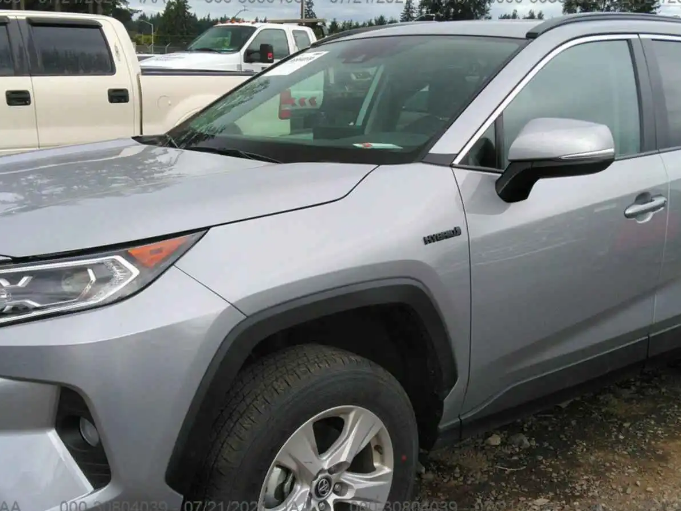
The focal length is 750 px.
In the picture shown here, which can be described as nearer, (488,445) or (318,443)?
(318,443)

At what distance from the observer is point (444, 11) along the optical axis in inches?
1873

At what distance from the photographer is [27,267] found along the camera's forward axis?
5.87 feet

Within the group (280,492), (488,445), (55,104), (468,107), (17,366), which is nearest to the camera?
(17,366)

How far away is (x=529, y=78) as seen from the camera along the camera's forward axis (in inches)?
106

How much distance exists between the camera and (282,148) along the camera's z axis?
2.63 metres

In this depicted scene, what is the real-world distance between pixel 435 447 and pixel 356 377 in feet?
1.82

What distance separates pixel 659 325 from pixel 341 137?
1572 mm

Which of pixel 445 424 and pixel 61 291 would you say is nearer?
pixel 61 291

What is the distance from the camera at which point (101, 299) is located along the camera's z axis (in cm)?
177

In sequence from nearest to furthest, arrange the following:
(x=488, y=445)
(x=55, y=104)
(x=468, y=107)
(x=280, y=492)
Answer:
(x=280, y=492) < (x=468, y=107) < (x=488, y=445) < (x=55, y=104)

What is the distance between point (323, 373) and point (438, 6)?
53.2m

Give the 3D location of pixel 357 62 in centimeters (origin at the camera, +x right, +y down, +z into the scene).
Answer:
(7, -80, 317)

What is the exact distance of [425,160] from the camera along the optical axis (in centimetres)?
241

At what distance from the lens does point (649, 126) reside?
3.10m

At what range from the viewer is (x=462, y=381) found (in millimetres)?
2440

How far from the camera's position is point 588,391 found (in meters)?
2.98

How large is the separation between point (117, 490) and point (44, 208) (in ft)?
2.63

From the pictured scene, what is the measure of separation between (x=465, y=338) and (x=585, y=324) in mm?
663

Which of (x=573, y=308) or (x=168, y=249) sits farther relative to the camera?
(x=573, y=308)

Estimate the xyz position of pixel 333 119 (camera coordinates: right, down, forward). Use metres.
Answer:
(-0.03, -0.52, 2.91)

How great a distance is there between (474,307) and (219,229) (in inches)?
35.1

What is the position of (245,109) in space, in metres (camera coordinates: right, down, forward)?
(-0.40, -0.62, 3.23)
